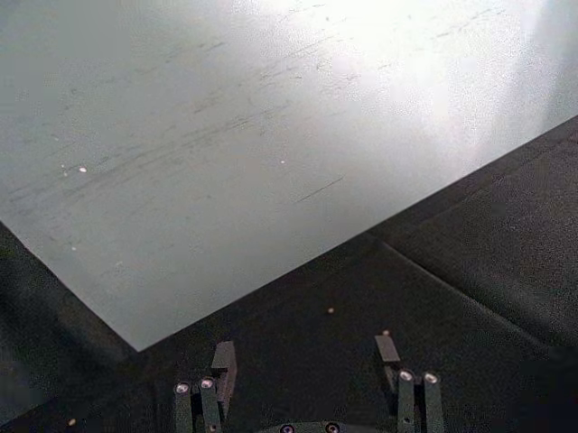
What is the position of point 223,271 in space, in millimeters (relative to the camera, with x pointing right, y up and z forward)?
(-138, -124, 734)

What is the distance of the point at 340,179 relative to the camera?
2.479ft

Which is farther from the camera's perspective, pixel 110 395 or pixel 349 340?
pixel 110 395

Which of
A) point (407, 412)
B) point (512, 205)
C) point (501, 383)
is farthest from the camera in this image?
point (512, 205)

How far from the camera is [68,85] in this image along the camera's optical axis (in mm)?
548

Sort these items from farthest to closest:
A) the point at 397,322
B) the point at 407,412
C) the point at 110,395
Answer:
1. the point at 110,395
2. the point at 397,322
3. the point at 407,412

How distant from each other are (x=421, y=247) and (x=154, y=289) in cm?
52.8

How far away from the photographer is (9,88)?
52.6 centimetres

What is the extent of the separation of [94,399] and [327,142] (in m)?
0.560

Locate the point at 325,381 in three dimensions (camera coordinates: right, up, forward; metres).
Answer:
(0.028, -0.138, 0.286)

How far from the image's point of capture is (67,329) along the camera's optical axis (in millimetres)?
552

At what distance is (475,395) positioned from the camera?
0.242 meters

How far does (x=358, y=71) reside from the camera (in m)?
0.694

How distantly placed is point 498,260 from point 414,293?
0.283ft

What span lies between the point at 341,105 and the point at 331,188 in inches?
6.62

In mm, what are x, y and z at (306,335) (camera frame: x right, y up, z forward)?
(15, -117, 334)

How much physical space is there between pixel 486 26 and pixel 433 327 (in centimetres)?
74.2

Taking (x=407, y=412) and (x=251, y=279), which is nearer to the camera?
(x=407, y=412)

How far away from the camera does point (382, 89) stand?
723mm

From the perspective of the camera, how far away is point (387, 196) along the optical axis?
810mm

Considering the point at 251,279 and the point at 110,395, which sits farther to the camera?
the point at 251,279

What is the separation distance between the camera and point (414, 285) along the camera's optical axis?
34.0 cm

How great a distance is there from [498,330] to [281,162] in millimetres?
497
